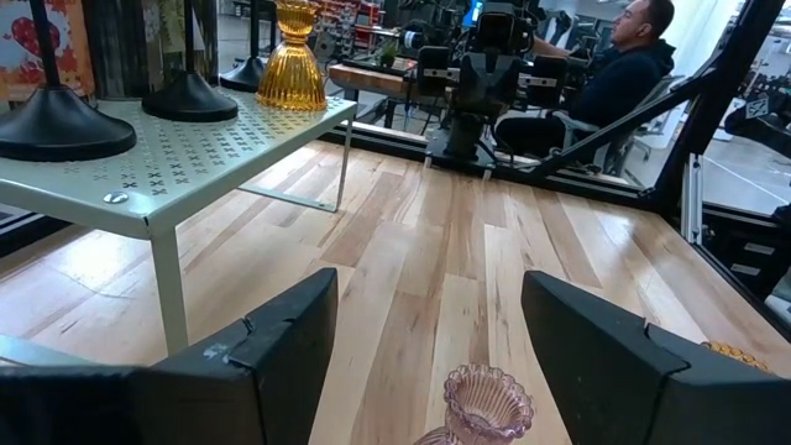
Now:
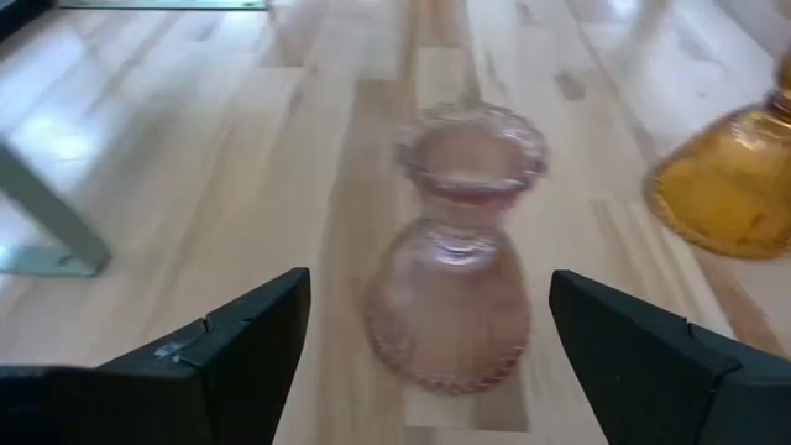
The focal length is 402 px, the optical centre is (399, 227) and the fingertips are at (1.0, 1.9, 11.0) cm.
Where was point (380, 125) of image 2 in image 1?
[410, 332]
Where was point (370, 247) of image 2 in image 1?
[392, 435]
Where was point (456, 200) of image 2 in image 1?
[475, 432]
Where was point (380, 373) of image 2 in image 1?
out of view
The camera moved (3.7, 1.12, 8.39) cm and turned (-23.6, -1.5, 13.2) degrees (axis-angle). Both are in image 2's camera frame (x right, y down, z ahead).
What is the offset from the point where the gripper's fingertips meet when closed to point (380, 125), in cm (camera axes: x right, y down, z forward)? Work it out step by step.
Match in image 1: (410, 332)
Lens distortion: small
Corrected for the turn = (410, 332) rotated by (23.6, 1.5, -13.2) degrees = (425, 159)
Parallax in x = 425 - 380 = 45 px
Pixels from centre = 425 - 399 = 26 px
Depth = (focal length * move right - pixels from centre * move ahead) / parallax = (402 * 3.7 - 26 * 8.39) / 45 = (1487.4 - 218.14) / 45 = 1269.26 / 45 = 28.2 cm
Right of the camera = (x - centre x) * depth / focal length = (380 - 399) * 28.2 / 402 = -1.3 cm
Down from the camera = (y - centre y) * depth / focal length = (125 - 227) * 28.2 / 402 = -7.2 cm
Offset = (right, down, depth) - fingertips = (-1.3, -7.2, 28.2) - (1.0, 1.9, 11.0) = (-2.3, -9.1, 17.2) cm
Is that point where the fingertips would close? no
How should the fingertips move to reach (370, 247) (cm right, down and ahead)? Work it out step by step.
Match in image 1: (392, 435)
Lens distortion: small
Corrected for the turn = (392, 435) rotated by (23.6, 1.5, -13.2) degrees = (427, 250)
Parallax in x = 427 - 370 = 57 px
Pixels from centre = 427 - 399 = 28 px
Depth = (focal length * move right - pixels from centre * move ahead) / parallax = (402 * 3.7 - 28 * 8.39) / 57 = (1487.4 - 234.92) / 57 = 1252.48 / 57 = 22.0 cm
Right of the camera = (x - centre x) * depth / focal length = (370 - 399) * 22.0 / 402 = -1.6 cm
Down from the camera = (y - centre y) * depth / focal length = (247 - 227) * 22.0 / 402 = 1.1 cm
Offset = (right, down, depth) - fingertips = (-1.6, 1.1, 22.0) - (1.0, 1.9, 11.0) = (-2.6, -0.8, 11.0) cm
Is that point where the fingertips would close? no
